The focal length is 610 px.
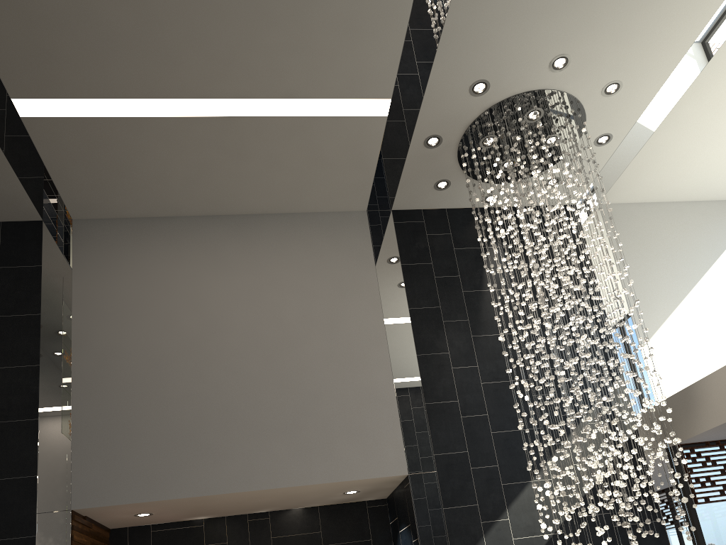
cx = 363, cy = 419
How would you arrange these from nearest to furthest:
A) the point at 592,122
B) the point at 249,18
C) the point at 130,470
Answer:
the point at 249,18 → the point at 130,470 → the point at 592,122

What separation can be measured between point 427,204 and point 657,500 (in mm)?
4270

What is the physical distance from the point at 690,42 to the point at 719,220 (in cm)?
297

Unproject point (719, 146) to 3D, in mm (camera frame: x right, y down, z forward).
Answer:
(3983, -3049, 6834)

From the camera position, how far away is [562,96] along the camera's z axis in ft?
19.0

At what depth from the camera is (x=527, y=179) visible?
6928mm

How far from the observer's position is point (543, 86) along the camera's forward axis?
566 cm

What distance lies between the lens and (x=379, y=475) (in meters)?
6.14

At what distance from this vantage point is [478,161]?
6.52 meters

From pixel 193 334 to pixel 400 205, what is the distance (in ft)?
9.23

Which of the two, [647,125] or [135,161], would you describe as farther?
[647,125]

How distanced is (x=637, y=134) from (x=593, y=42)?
1.51m

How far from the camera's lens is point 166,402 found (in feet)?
19.9

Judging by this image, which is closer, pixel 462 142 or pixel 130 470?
pixel 130 470

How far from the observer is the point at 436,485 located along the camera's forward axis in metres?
6.19

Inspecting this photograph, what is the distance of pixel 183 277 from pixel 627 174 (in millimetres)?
5184

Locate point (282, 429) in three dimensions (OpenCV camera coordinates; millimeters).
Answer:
(-809, 102, 6145)

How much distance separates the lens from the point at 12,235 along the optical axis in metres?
6.40

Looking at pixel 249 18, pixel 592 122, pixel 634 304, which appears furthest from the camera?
pixel 592 122

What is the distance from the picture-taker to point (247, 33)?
187 inches

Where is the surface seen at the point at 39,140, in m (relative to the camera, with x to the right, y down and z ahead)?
(-2.90, -2.50, 5.47)

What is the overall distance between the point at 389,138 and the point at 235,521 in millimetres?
4437

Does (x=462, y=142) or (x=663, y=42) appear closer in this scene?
(x=663, y=42)
